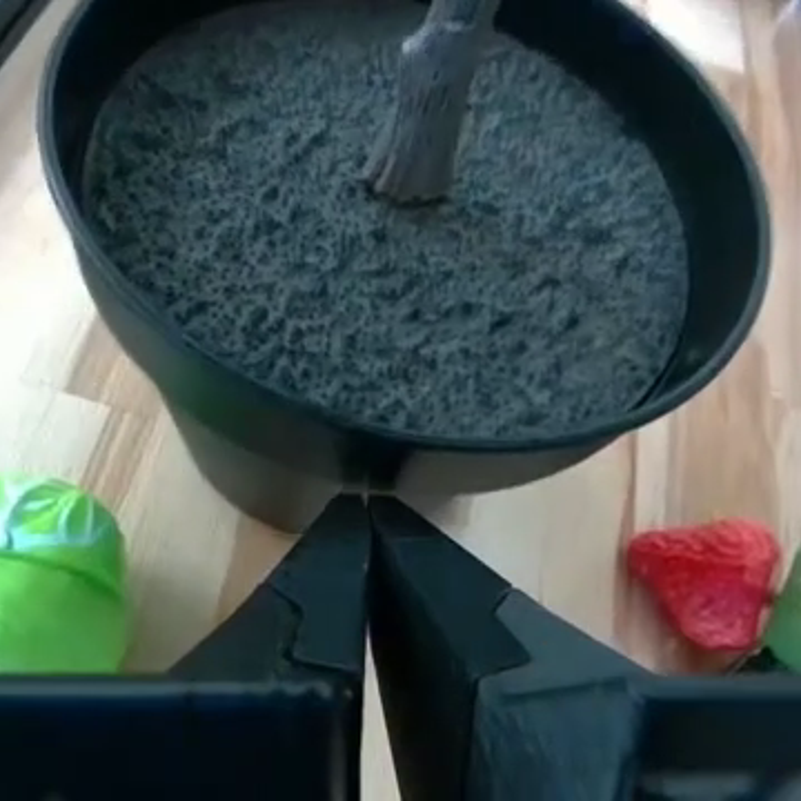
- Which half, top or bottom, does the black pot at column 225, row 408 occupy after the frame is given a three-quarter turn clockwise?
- bottom
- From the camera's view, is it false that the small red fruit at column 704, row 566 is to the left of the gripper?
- yes
